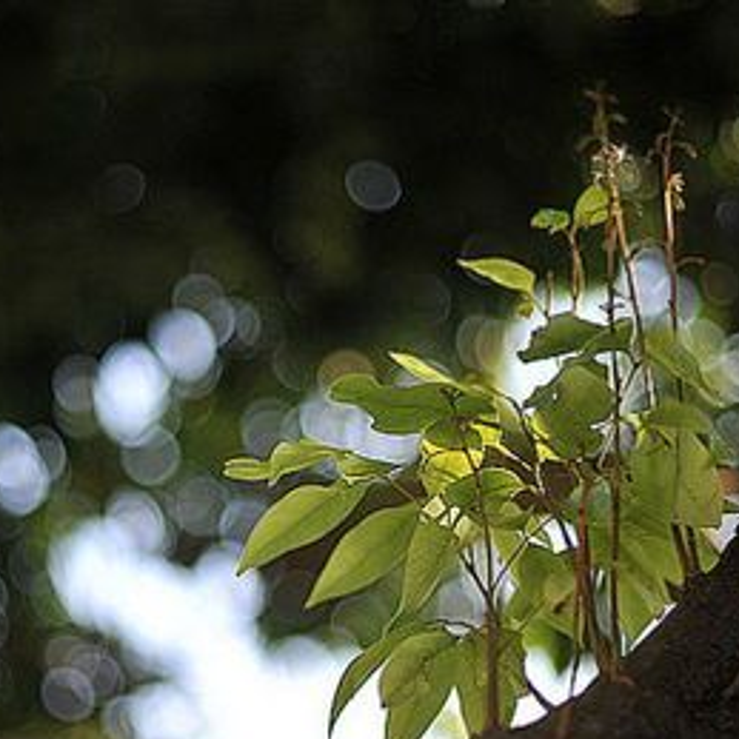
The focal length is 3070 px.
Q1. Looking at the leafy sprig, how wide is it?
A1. ~0.17 m

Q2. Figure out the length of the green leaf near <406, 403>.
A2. ~0.07 m

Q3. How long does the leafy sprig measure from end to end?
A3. ~0.30 m

